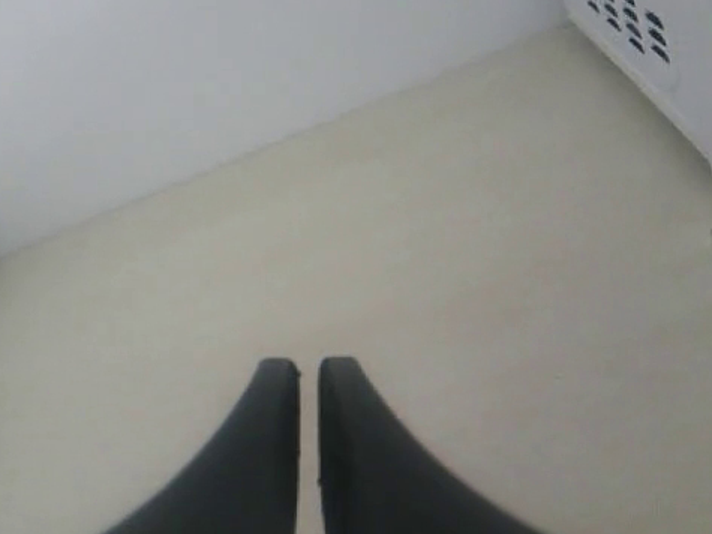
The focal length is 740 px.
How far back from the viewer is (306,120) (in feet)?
2.213

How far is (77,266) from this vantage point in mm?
653

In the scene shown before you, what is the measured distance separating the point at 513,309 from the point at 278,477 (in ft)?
1.085

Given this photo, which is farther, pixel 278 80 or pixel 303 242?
pixel 278 80

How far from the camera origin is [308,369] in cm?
10.9

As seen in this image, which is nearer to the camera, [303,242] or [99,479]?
[99,479]

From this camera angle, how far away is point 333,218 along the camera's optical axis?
1.777ft

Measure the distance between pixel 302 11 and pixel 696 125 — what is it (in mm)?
341

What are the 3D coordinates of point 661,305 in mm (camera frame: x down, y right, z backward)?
(18, 144, -362)

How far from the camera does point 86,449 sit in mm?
448

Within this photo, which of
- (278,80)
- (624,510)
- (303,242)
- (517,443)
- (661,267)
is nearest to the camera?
(624,510)

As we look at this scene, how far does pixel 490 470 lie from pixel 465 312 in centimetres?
10.3

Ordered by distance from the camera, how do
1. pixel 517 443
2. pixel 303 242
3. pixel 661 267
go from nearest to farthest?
pixel 517 443 < pixel 661 267 < pixel 303 242

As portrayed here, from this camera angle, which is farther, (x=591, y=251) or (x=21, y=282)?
(x=21, y=282)

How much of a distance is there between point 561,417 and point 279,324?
19.3cm

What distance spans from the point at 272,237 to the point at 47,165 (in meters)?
0.278

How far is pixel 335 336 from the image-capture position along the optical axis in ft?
1.431

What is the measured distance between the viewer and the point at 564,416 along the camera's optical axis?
1.096ft

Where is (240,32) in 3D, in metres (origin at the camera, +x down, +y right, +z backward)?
(-0.201, -0.099, -0.621)

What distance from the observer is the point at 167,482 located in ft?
1.311

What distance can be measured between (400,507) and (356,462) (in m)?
0.011

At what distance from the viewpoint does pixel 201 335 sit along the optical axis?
0.491 meters

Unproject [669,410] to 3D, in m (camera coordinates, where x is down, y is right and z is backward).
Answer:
(0.059, 0.128, -0.317)
